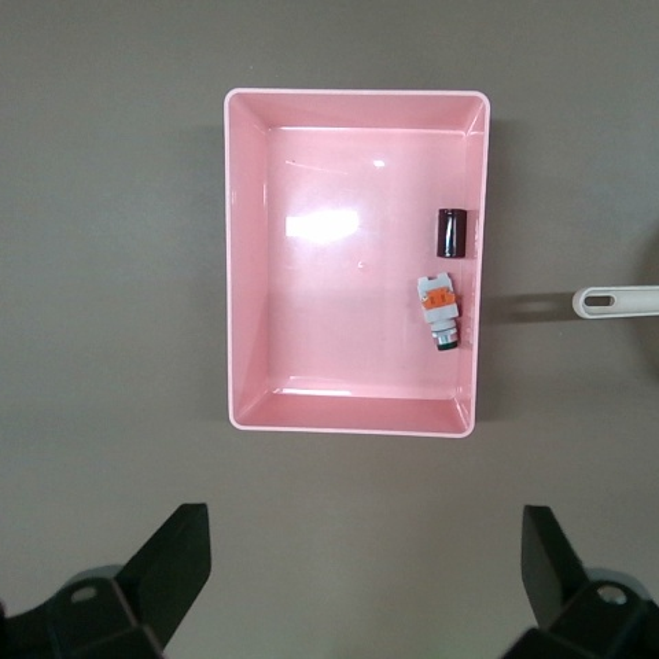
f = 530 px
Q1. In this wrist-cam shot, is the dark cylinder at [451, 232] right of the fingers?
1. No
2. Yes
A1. 2. Yes

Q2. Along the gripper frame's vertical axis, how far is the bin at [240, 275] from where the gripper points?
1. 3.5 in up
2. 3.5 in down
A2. 1. 3.5 in up

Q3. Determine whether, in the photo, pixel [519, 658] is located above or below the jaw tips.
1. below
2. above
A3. 1. below

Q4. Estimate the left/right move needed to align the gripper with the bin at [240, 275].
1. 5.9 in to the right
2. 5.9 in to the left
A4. 2. 5.9 in to the left

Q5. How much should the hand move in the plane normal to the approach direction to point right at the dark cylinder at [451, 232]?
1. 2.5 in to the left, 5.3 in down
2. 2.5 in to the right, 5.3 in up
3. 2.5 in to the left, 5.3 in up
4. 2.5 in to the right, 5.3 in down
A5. 2. 2.5 in to the right, 5.3 in up

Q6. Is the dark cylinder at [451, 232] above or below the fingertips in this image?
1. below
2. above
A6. 2. above

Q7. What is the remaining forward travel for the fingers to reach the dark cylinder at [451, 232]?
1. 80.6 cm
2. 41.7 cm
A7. 2. 41.7 cm

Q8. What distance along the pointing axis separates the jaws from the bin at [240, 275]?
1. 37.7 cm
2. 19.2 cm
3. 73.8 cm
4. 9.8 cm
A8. 1. 37.7 cm

